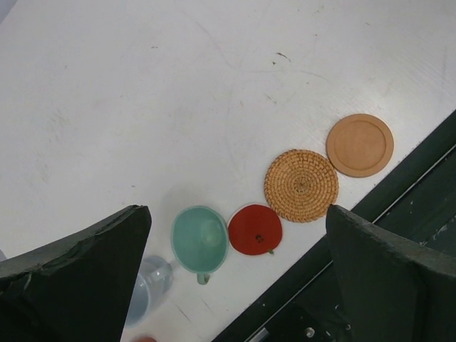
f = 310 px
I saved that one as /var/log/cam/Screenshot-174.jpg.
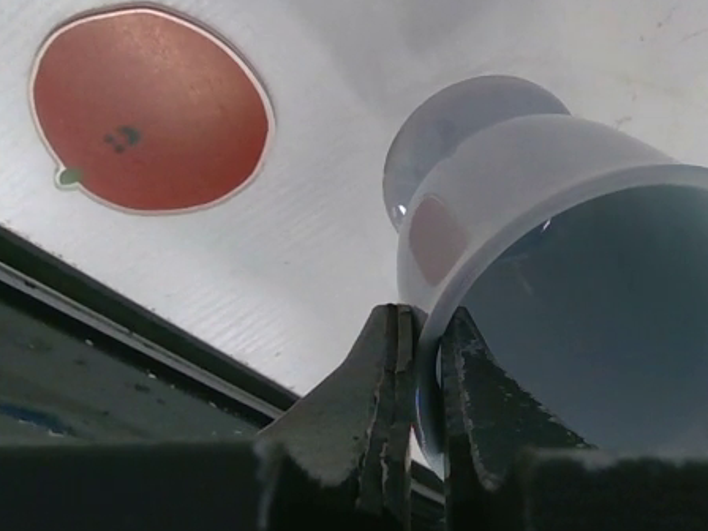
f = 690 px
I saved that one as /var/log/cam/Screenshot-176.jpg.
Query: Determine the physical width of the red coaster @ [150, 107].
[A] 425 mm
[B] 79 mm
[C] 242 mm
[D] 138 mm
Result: B
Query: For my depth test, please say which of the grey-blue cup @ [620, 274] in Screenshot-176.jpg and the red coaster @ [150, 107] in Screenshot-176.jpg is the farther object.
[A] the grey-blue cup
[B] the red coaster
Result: B
